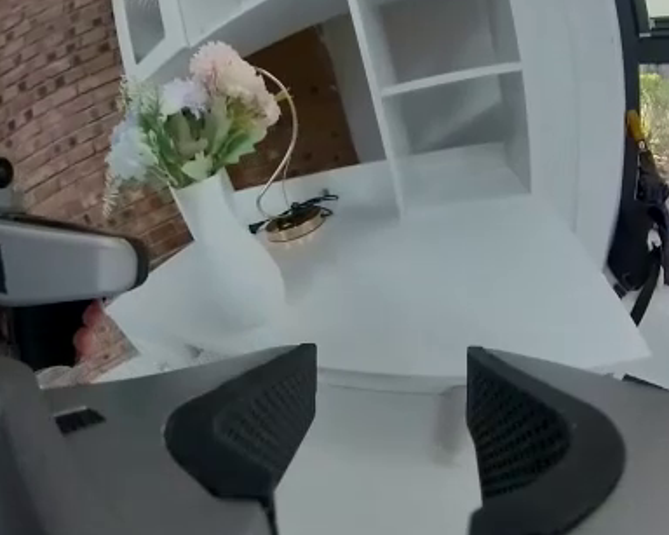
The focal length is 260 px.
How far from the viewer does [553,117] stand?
1.327 feet

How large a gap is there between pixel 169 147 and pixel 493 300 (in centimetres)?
39.8

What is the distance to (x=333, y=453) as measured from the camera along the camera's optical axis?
1.041 ft

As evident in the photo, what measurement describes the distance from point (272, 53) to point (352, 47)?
1.225 feet

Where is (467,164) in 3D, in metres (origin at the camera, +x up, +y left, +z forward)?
(0.268, -0.350, 0.599)

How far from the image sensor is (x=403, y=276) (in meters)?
0.365

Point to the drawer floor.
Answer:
[349,473]

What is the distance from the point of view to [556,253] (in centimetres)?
27.4

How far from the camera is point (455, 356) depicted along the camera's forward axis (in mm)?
233

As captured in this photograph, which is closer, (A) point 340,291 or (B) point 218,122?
(B) point 218,122

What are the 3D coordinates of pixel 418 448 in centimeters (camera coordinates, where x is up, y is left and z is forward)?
(-22.2, -9.1, 28.4)

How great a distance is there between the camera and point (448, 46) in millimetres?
474

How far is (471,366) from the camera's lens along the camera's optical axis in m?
0.089

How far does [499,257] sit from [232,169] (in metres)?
1.081

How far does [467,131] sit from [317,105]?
77.9 cm

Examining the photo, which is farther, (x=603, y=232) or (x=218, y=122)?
(x=603, y=232)

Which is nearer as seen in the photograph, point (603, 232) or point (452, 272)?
point (452, 272)

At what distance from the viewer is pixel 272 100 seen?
0.279 m
